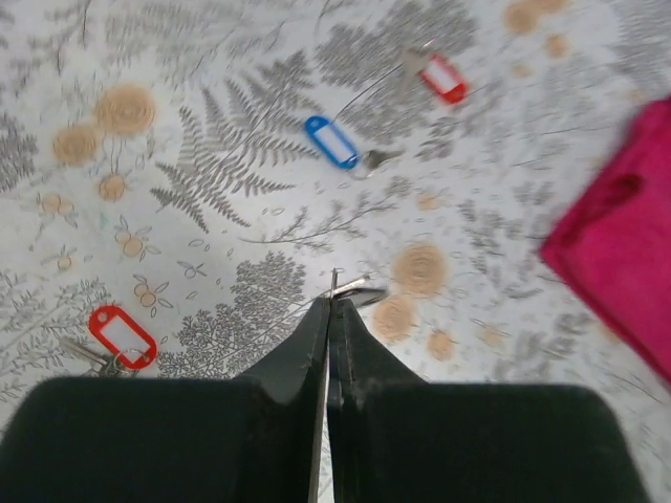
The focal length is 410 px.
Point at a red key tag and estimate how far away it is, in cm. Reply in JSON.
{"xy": [112, 327], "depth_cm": 25.7}
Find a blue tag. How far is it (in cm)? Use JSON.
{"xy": [322, 131], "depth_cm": 29.9}
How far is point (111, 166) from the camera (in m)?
0.28
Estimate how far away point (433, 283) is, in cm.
29.4
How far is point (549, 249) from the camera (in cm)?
30.1
